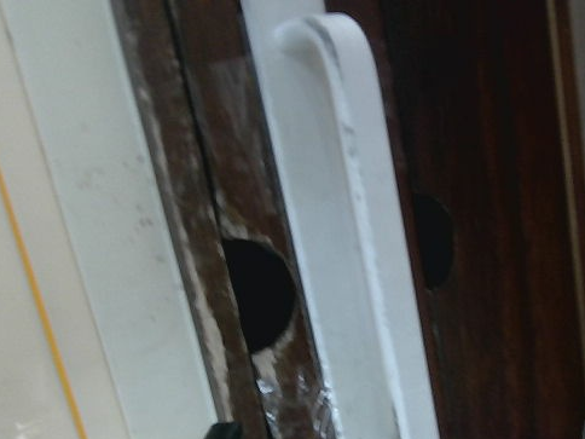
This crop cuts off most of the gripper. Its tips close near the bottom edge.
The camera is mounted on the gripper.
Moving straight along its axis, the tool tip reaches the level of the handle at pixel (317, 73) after 3.9 centimetres.
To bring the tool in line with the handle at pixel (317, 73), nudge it left.
